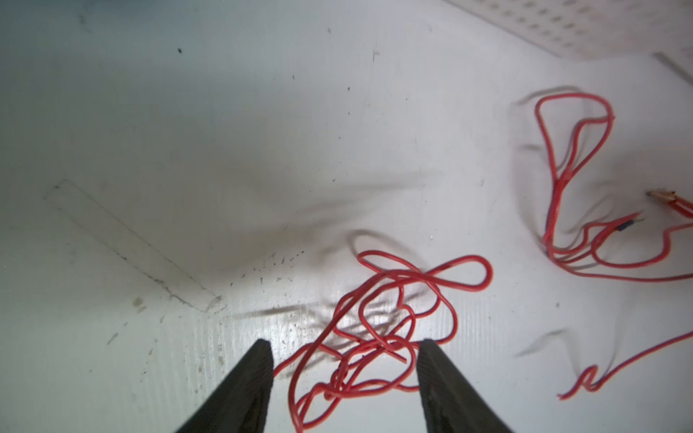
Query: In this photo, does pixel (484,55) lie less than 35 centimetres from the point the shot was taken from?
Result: yes
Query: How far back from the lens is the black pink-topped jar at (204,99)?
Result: I'd need a view that shows the black pink-topped jar, and this one doesn't.
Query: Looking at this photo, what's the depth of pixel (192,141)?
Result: 12 centimetres
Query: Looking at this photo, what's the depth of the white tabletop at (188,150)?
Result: 12 centimetres
